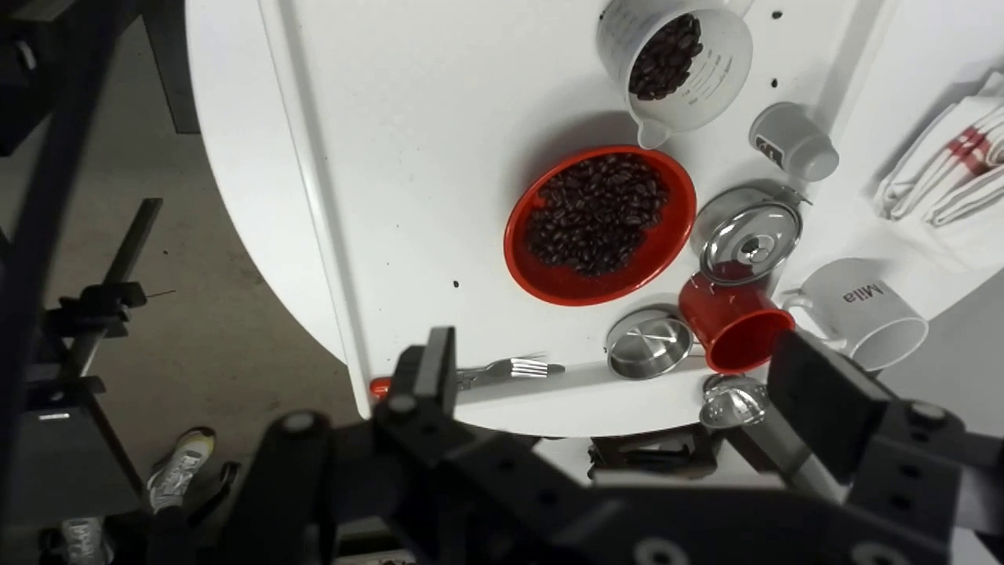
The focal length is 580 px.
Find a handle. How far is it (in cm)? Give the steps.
Position in the image: (800, 300)
Edge pixels: (789, 297), (845, 344)
Size in pixels = √((845 − 789)² + (344 − 297)²) = 73 px
Real size ≈ 7.5 cm
Distance from the camera = focal length × real size ÷ size in pixels = 580 × 7.5 ÷ 73 = 59.6 cm
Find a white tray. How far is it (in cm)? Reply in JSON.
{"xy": [448, 91], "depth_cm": 43.0}
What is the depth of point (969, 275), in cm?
67.0
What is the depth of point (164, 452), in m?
1.782
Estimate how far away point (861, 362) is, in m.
0.589
